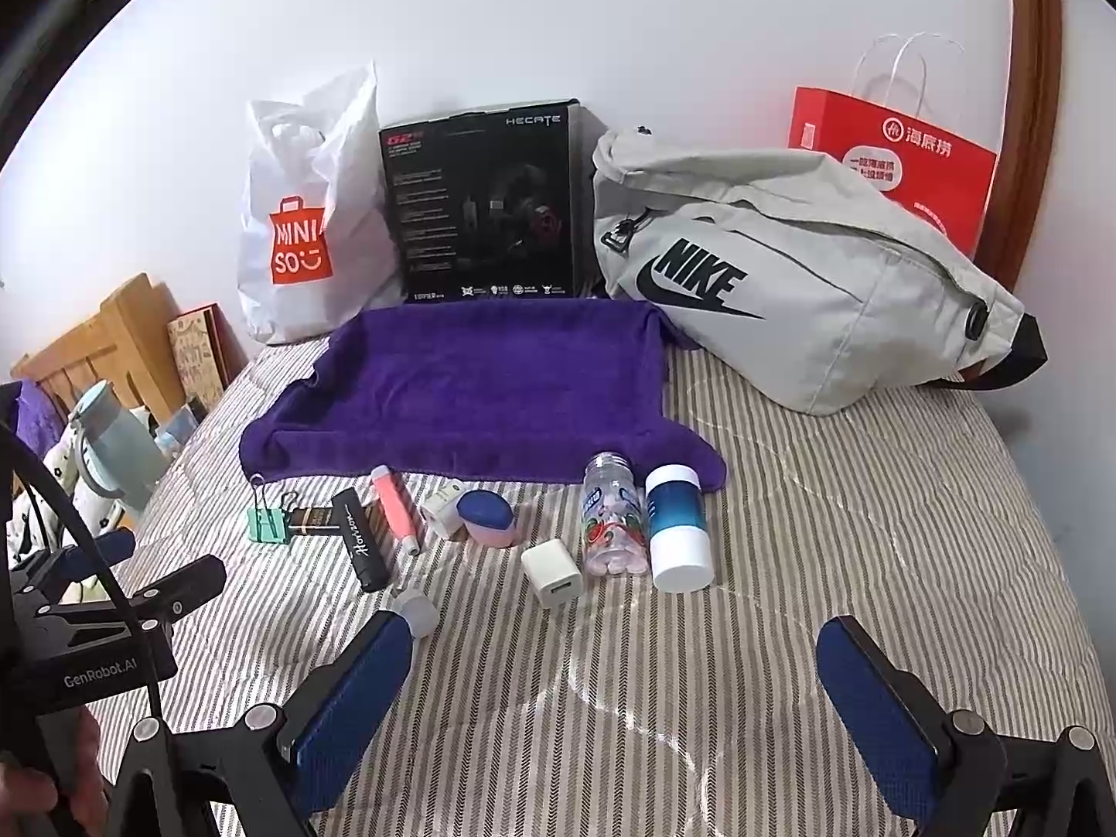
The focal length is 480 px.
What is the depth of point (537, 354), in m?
0.445
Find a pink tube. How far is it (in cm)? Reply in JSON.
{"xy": [394, 509], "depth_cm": 31.0}
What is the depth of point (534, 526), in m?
0.314
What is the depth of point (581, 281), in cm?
52.2
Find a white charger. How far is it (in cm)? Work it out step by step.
Position in the image: (552, 571)
Edge pixels: (538, 544), (567, 603)
Size in pixels = sqrt((567 - 538)**2 + (603 - 544)**2) = 66 px
Actual size ~ 3.9 cm
Distance = focal length * actual size / size in pixels = 480 * 3.9 / 66 = 28.4 cm
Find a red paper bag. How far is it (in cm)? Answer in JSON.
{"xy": [899, 162], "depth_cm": 34.6}
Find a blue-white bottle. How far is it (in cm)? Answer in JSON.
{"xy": [677, 530], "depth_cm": 27.3}
